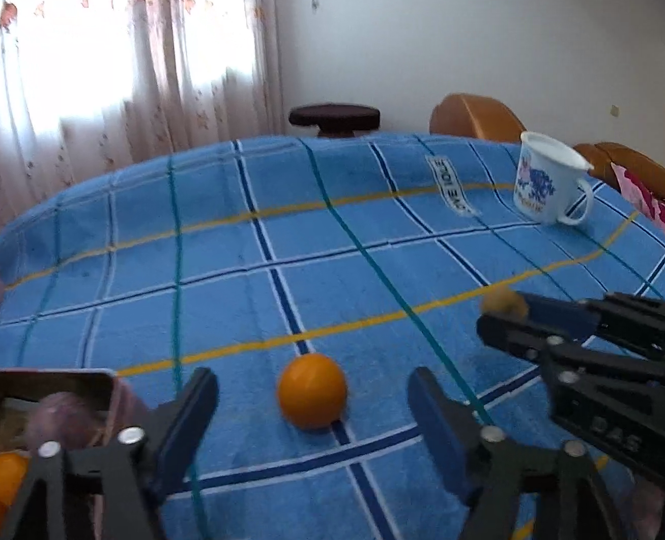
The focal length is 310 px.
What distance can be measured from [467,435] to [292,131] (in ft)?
8.00

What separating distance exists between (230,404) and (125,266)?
18.4 cm

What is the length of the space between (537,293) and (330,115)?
1.83m

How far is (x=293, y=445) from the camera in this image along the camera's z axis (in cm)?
13.3

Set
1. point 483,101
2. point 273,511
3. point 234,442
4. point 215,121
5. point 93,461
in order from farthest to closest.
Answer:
1. point 215,121
2. point 483,101
3. point 234,442
4. point 273,511
5. point 93,461

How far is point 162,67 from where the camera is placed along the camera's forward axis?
972 mm

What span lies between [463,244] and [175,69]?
144.7 cm

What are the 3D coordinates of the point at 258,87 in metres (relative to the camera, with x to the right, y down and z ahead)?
(-0.468, -1.226, 1.769)

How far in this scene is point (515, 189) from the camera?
1.166ft

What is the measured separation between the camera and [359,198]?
327 mm

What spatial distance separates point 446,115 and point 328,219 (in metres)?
1.50

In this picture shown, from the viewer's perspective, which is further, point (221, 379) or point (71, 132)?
point (71, 132)

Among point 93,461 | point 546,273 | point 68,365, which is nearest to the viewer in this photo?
point 93,461

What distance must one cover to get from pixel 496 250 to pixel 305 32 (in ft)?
7.93

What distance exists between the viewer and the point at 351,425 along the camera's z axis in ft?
0.47

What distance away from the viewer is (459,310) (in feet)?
0.68

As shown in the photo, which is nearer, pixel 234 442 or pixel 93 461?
pixel 93 461

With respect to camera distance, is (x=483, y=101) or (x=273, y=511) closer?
(x=273, y=511)

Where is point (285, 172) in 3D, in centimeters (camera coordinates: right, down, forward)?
(-4.9, -10.3, 31.4)

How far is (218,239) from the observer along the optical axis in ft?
0.89

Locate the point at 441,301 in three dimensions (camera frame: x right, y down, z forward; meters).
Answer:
(0.079, 0.022, 0.214)

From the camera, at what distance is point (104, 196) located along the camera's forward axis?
0.27m

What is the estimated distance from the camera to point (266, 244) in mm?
266
